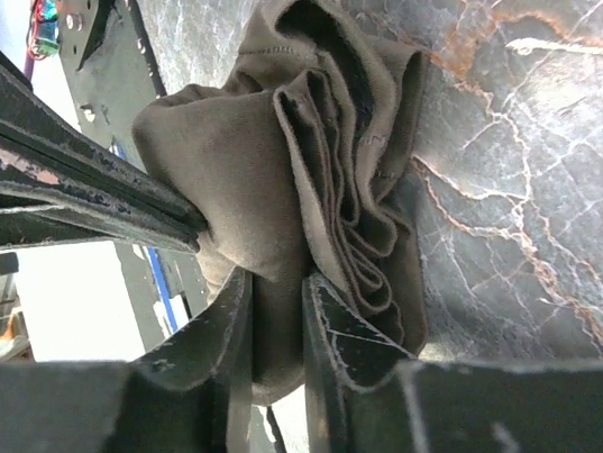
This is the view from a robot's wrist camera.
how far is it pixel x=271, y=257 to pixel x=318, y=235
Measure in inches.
0.5in
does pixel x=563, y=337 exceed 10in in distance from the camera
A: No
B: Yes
A
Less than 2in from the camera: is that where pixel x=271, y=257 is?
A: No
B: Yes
A
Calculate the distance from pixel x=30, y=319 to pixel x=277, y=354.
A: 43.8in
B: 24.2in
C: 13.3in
B
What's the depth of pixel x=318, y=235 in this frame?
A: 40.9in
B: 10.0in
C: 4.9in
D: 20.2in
C
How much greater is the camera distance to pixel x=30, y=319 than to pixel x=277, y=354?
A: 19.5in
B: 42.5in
A
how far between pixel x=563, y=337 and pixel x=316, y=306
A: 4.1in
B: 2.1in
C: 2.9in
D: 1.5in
B
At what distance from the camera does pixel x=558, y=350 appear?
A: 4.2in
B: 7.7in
A
